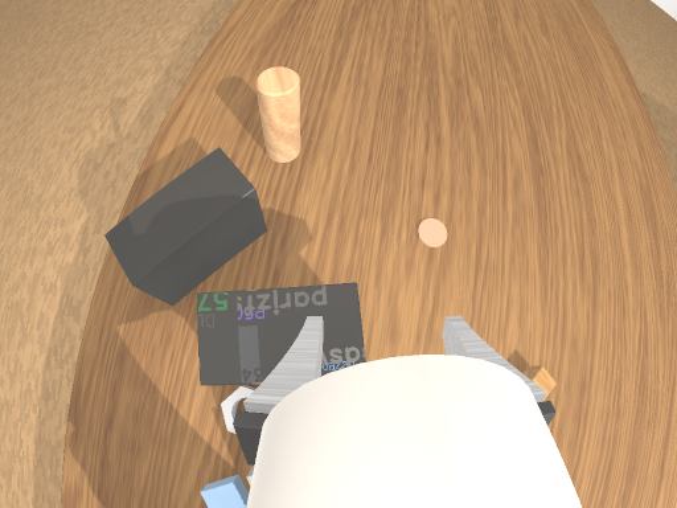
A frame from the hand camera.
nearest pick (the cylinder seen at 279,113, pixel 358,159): cylinder seen at 279,113
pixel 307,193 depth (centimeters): 28
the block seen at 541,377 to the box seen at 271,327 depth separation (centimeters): 6
